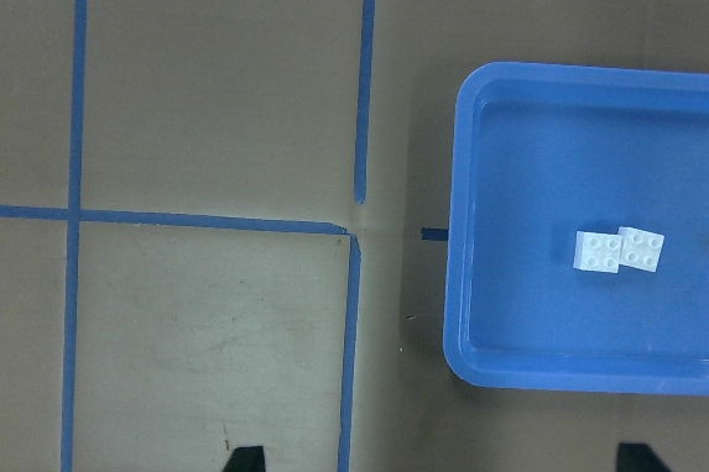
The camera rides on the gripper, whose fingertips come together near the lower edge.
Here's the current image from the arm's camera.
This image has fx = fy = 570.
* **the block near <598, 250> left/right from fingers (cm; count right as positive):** 15.2
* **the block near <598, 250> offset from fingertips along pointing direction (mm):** 327
